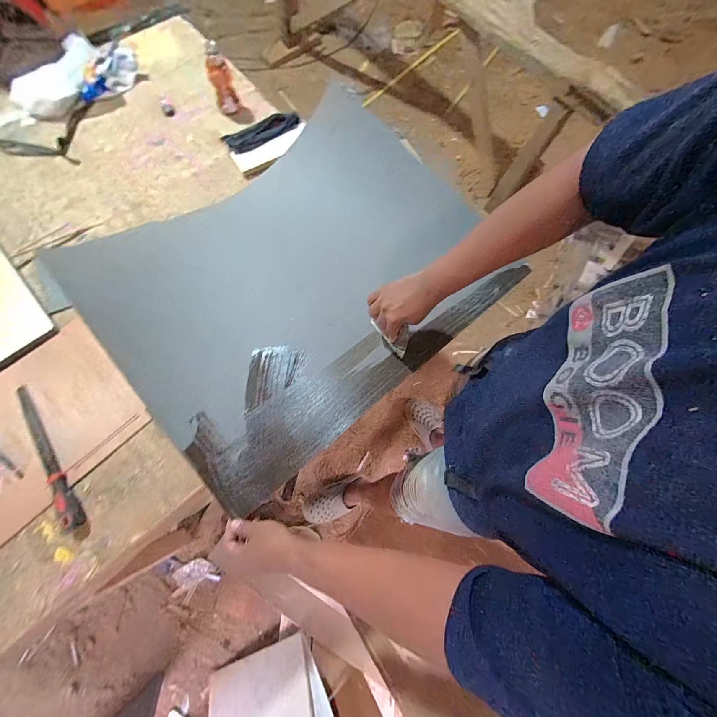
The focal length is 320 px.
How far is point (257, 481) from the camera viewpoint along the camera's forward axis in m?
0.575

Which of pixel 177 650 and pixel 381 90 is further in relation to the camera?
pixel 381 90

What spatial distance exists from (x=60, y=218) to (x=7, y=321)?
276 millimetres

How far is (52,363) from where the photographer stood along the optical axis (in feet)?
2.097

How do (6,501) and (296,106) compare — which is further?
(296,106)

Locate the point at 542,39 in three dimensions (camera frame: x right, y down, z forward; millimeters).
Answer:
(674, -1170, 1157)

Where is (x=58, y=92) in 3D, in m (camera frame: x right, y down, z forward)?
(-0.829, -0.737, 0.873)

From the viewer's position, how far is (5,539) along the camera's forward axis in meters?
0.549

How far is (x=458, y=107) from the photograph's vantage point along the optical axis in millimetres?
2276

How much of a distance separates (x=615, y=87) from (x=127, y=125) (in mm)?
1537

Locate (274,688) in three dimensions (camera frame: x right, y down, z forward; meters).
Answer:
(-0.291, 1.140, 1.091)

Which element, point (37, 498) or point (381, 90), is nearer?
point (37, 498)

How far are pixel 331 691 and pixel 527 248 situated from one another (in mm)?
1492

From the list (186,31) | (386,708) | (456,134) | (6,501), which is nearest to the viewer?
(6,501)

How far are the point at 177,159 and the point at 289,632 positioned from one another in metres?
1.578

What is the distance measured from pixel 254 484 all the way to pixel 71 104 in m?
1.166

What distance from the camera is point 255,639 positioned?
1.157 meters

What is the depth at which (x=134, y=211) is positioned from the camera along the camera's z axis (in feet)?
2.547

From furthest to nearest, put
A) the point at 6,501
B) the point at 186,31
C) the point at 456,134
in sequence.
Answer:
the point at 456,134 > the point at 186,31 > the point at 6,501

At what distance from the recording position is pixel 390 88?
6.978ft

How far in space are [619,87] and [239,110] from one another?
1.252m

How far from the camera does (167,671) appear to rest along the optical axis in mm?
1162

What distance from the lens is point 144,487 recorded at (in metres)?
0.581
